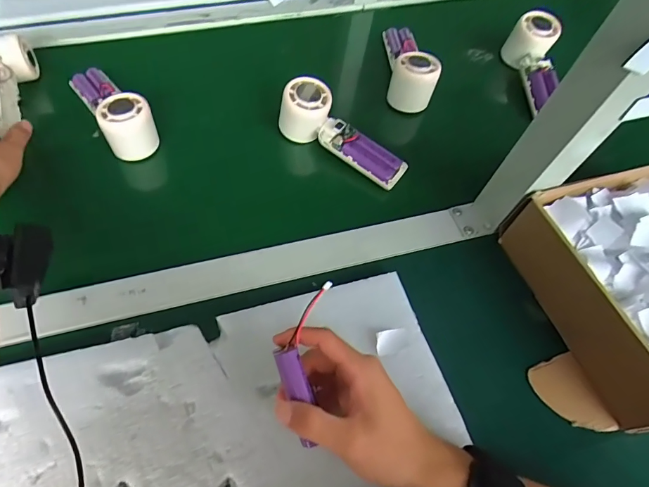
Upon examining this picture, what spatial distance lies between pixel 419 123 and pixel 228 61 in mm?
308

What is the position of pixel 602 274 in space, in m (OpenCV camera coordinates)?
(0.236, 0.027, 0.368)

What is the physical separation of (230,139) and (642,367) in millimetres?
575

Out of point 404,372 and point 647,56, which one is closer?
point 647,56

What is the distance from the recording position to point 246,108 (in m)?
0.640

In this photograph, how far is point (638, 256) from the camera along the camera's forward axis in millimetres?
367

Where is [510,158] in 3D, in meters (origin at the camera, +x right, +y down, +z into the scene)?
(0.175, -0.080, 0.399)

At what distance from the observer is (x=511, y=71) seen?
60.7cm

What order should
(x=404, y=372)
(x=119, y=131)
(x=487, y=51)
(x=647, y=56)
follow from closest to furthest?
(x=647, y=56)
(x=404, y=372)
(x=119, y=131)
(x=487, y=51)

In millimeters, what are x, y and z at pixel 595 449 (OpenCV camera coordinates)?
(219, 168, 351)

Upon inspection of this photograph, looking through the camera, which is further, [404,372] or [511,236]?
[511,236]

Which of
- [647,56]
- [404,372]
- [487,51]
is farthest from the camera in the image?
[487,51]

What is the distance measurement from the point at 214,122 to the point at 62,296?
1.266 ft

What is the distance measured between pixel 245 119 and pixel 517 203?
42.8 cm

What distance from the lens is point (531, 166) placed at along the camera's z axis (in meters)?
0.378

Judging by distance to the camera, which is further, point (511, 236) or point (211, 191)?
point (211, 191)

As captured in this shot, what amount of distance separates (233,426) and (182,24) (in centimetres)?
57.2

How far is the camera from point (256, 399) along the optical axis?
327 mm

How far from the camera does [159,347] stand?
1.110 ft

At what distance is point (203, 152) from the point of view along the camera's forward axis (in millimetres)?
652

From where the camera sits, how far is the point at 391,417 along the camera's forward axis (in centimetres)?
27.5

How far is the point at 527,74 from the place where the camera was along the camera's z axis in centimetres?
57.1

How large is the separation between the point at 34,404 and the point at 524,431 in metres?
0.411
